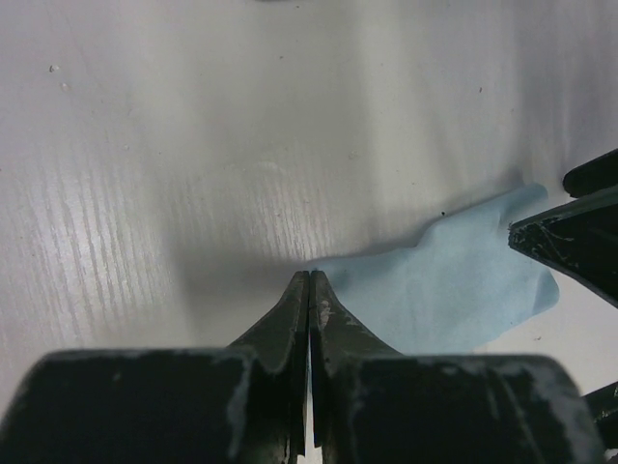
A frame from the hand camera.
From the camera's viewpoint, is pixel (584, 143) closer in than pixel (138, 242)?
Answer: No
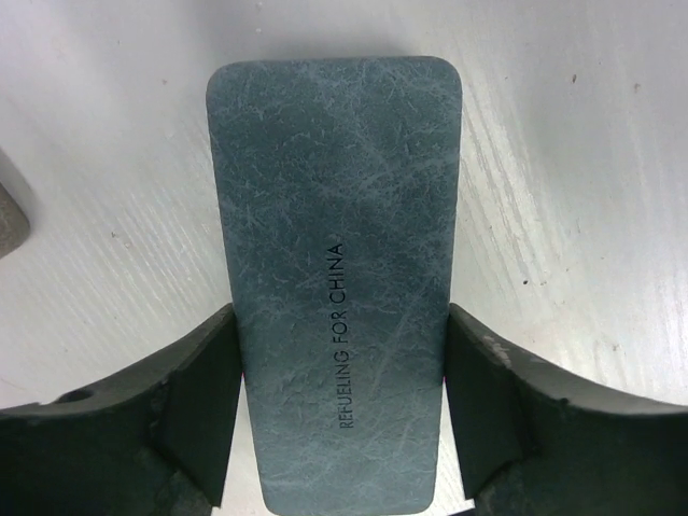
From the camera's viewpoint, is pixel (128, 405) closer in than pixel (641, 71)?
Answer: Yes
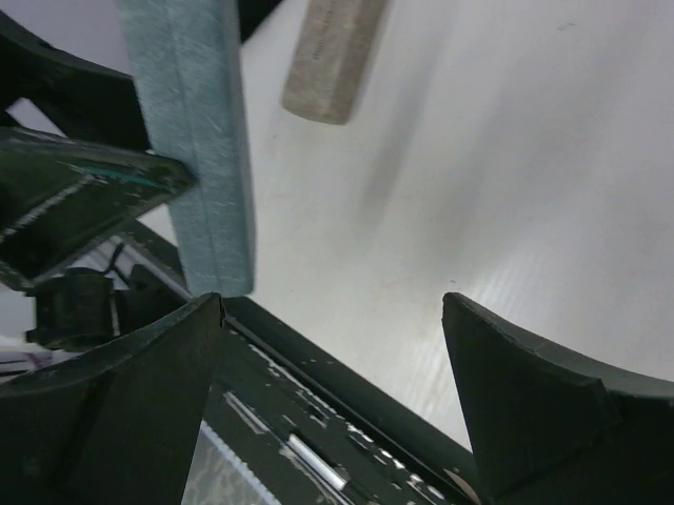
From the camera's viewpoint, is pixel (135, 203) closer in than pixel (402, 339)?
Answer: Yes
